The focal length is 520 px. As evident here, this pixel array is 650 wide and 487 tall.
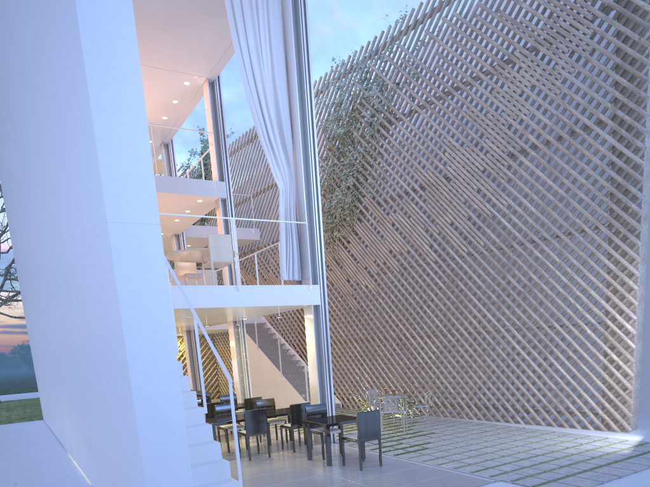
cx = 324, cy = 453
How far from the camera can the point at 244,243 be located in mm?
8335

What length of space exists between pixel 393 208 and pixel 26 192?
16.7 ft

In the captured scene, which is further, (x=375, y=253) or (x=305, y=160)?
(x=375, y=253)

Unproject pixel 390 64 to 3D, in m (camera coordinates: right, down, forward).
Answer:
(0.71, -4.20, 5.64)

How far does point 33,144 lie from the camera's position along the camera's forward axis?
136 inches

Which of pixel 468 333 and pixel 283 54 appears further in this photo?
pixel 468 333

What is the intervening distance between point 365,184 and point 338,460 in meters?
3.87

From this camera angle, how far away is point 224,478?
2.85 meters

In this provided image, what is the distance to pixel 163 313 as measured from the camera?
204 centimetres

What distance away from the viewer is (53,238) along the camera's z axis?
11.1 feet

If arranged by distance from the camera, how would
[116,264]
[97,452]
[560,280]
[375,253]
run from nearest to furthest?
[116,264]
[97,452]
[560,280]
[375,253]

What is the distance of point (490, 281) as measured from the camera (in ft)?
16.7

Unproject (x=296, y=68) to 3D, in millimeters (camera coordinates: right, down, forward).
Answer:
(-231, -3087, 4182)

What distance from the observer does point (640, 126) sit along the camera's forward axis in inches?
153

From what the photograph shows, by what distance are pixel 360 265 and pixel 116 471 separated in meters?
4.73

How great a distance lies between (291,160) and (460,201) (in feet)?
6.06

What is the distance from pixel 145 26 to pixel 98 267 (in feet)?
12.7

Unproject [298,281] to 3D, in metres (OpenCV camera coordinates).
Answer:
(-0.23, -1.51, 4.58)

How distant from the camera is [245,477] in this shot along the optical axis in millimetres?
3732

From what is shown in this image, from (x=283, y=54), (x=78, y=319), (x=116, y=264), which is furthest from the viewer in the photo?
(x=283, y=54)

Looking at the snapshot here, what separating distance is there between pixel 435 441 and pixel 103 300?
3047 mm

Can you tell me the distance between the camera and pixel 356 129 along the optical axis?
6.21 m

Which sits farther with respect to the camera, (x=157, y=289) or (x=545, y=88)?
(x=545, y=88)
